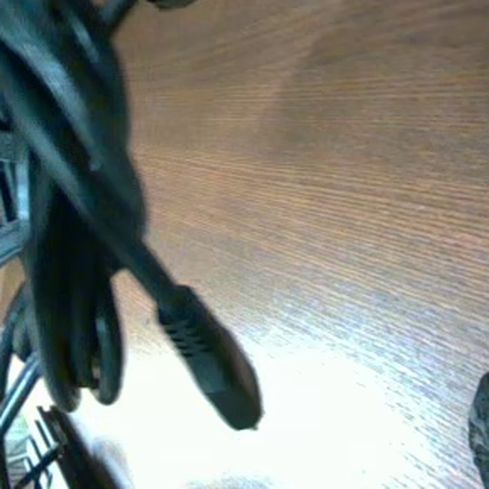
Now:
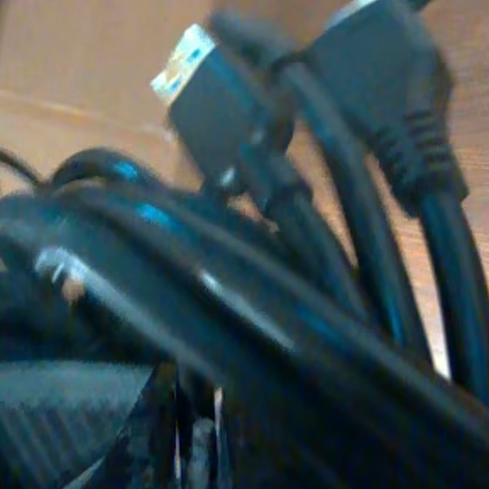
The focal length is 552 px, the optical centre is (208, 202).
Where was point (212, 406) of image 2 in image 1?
on the gripper
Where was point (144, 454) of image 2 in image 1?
on the gripper
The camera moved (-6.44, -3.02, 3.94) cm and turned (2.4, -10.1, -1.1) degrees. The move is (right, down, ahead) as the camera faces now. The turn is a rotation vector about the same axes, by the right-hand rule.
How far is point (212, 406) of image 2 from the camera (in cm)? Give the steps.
In image 1: it moves with the camera, so can't triangulate
Depth: about 7.8 cm
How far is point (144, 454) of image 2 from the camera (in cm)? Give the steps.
In image 1: it moves with the camera, so can't triangulate
Depth: about 6.5 cm
